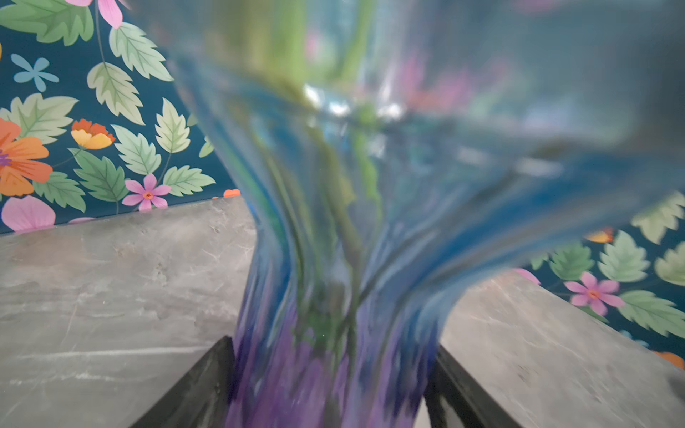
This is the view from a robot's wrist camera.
Depth reading at the spot at [511, 355], in meters?
=> 0.255 metres
Does the spot at [131, 166] lie farther from the camera than the spot at [63, 133]? Return a boolean.
=> True
How far off is the spot at [204, 307] from whoever took this picture, in meters?
=> 0.240 metres
What's the distance from my viewpoint to the spot at [157, 229], in meters?
=> 0.322 metres
